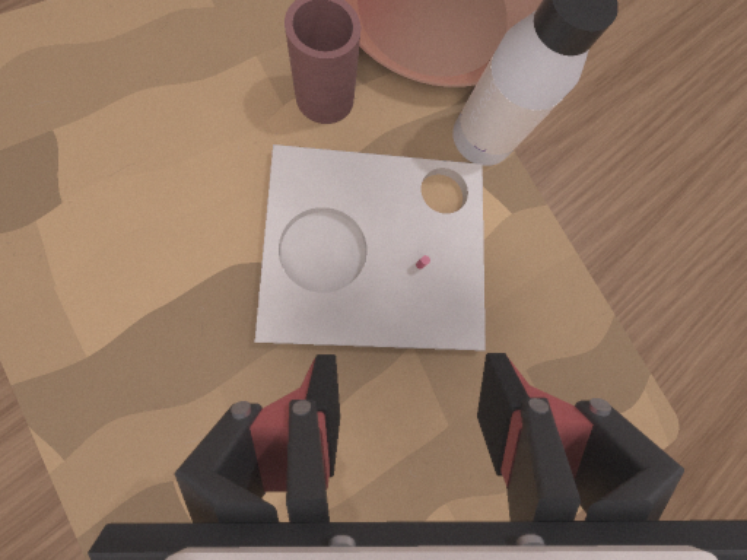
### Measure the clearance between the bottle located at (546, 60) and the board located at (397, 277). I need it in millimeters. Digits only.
4

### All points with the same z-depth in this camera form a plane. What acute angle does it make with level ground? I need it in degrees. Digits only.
12

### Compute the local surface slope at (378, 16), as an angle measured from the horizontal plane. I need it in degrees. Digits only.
0

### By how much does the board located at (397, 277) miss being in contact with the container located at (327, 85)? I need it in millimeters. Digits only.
23

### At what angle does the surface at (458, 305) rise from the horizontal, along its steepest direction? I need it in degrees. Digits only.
0

